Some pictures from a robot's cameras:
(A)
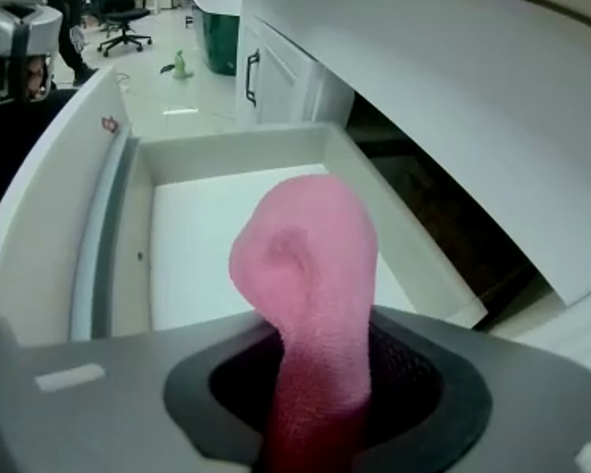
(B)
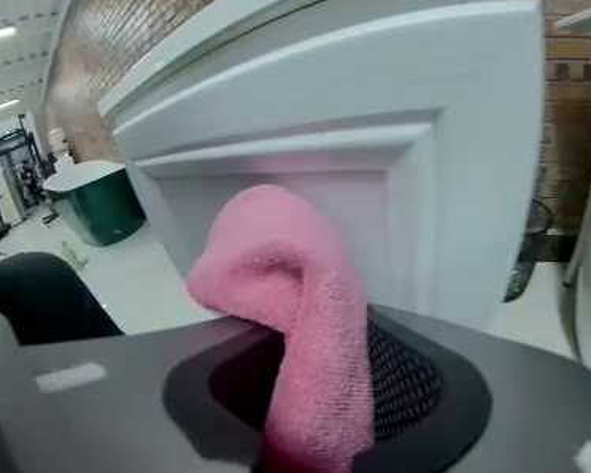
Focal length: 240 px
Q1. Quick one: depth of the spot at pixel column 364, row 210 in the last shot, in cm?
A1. 9.3 cm

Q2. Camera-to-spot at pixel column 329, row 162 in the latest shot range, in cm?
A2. 8.8 cm

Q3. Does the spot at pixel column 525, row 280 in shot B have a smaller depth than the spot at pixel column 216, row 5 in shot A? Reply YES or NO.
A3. YES

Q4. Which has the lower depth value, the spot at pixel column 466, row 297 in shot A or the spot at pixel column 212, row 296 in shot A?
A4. The spot at pixel column 466, row 297 in shot A

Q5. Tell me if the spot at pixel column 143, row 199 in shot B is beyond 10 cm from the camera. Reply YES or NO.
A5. YES

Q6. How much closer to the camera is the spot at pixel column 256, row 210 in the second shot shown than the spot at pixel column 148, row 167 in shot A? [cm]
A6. 11.6 cm

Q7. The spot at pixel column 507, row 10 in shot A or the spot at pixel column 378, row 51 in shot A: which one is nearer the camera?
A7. The spot at pixel column 507, row 10 in shot A

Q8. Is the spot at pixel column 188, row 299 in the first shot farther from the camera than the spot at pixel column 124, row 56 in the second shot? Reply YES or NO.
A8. NO

